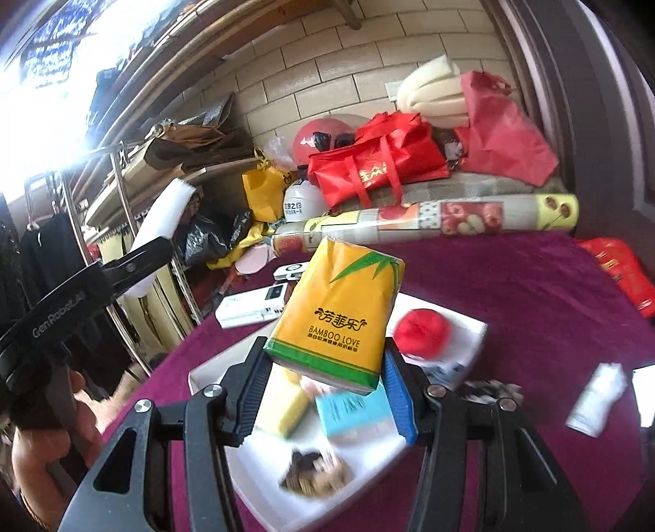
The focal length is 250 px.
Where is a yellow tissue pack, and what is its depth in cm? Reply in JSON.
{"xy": [338, 315], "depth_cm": 11.2}
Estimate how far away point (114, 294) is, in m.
0.085
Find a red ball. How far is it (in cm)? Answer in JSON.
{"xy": [422, 332], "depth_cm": 26.7}
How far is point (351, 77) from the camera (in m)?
0.798
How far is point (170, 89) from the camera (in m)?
0.878
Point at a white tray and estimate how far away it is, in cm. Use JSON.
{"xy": [262, 487], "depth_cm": 17.3}
